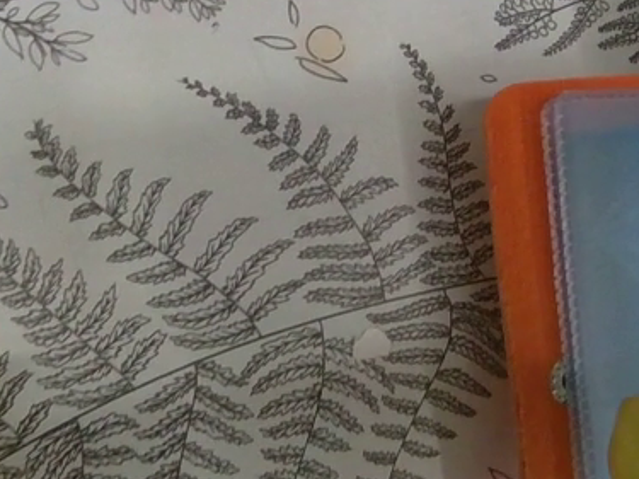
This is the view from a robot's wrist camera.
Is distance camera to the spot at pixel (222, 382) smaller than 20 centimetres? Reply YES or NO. YES.
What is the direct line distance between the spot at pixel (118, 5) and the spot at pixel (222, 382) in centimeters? About 7.3 centimetres.
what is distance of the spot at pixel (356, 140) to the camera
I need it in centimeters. About 12.8 centimetres.
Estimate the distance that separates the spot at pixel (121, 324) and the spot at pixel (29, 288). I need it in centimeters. About 1.8 centimetres.
